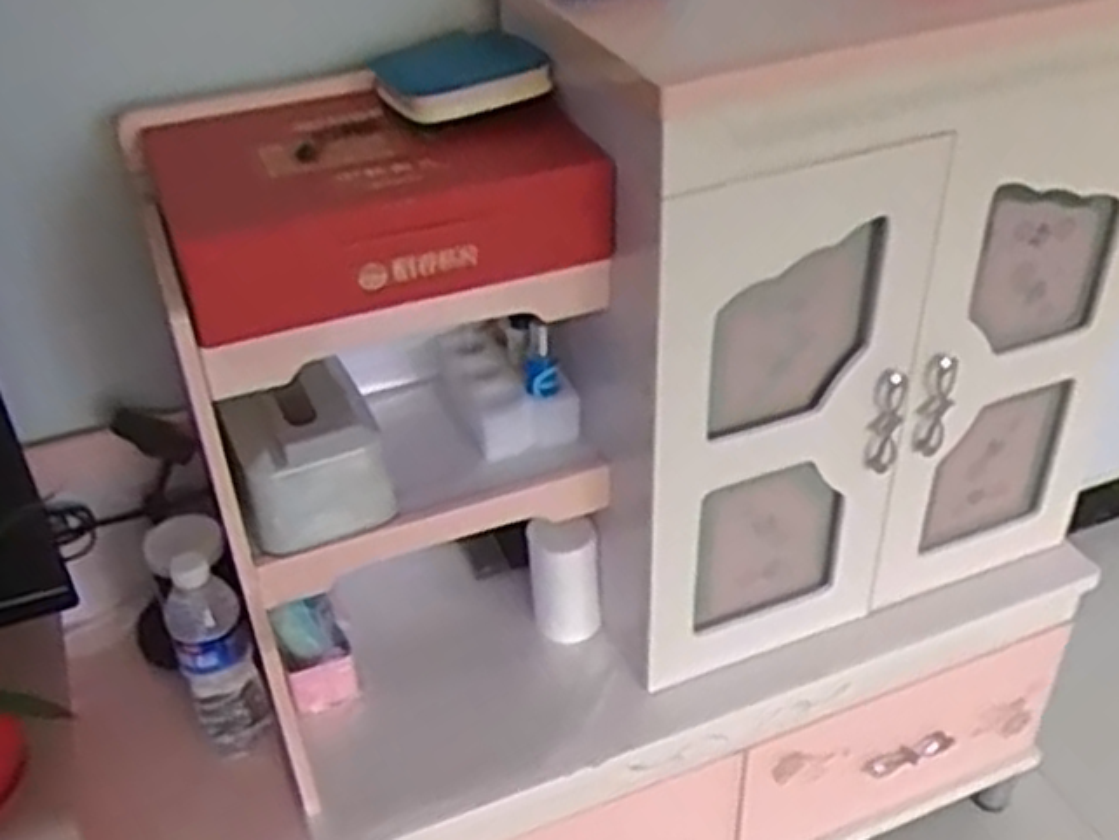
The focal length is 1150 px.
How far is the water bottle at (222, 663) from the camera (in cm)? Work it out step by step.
Opposite edges: (183, 552), (246, 749)
Actual size ~ 18.3 cm
Size in pixels = sqrt((246 - 183)**2 + (749 - 552)**2) = 207 px
Depth = focal length * actual size / size in pixels = 1150 * 18.3 / 207 = 101.7 cm
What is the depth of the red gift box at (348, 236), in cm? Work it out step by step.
Opposite edges: (172, 254), (609, 159)
Actual size ~ 33.2 cm
Size in pixels = sqrt((609 - 172)**2 + (254 - 159)**2) = 447 px
Depth = focal length * actual size / size in pixels = 1150 * 33.2 / 447 = 85.4 cm
